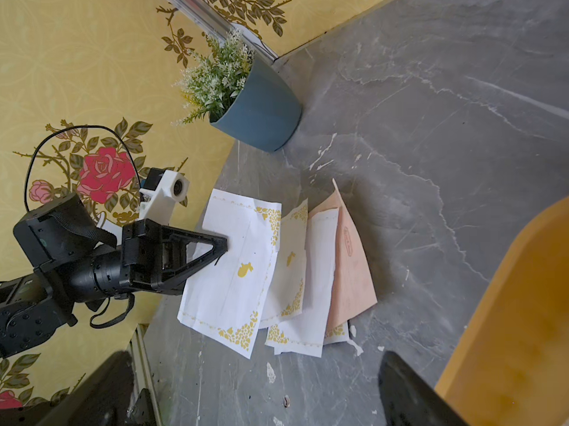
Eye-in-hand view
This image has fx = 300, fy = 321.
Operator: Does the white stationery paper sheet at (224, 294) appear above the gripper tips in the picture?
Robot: yes
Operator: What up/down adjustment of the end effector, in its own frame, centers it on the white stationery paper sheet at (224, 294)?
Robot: 11.9cm down
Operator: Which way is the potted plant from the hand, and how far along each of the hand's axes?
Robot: 2.5cm to the left, 2.7cm up and 41.2cm forward
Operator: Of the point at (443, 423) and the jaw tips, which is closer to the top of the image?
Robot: the jaw tips
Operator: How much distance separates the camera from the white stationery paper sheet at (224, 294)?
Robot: 28.8cm
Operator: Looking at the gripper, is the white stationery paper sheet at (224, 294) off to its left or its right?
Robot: left
